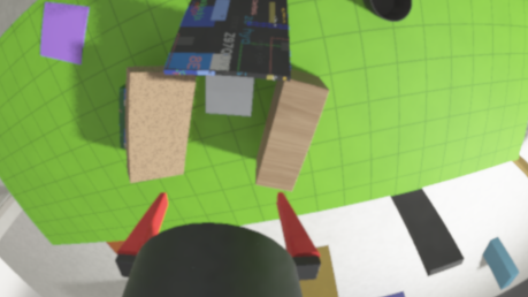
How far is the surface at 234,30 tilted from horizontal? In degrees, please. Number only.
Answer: 56
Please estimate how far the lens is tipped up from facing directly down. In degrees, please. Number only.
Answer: 30
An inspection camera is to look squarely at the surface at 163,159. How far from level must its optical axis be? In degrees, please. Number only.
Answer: 55
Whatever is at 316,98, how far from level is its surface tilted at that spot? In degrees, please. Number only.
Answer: 0
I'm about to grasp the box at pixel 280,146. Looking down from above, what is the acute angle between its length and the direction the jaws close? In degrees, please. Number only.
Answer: 79
